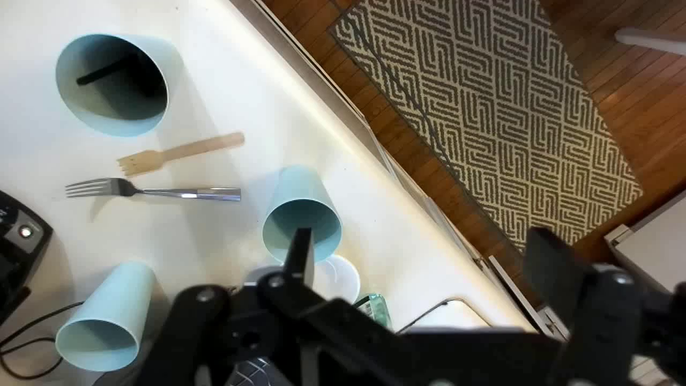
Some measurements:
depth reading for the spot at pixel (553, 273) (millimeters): 138
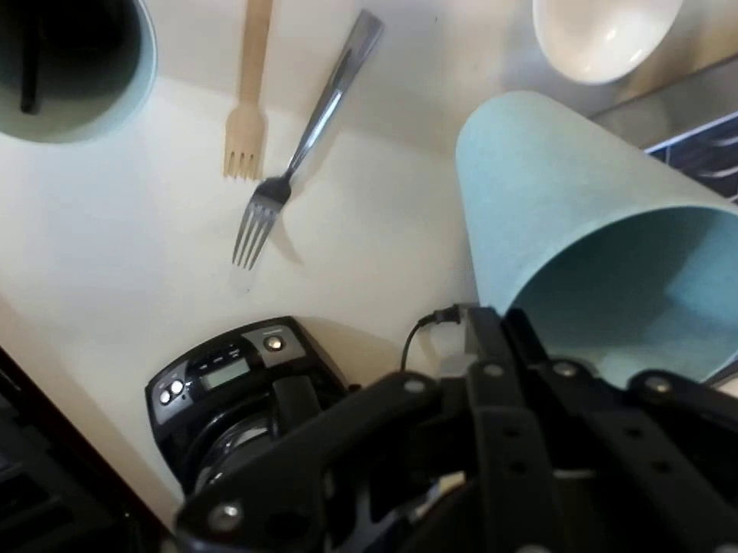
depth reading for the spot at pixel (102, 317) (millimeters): 449
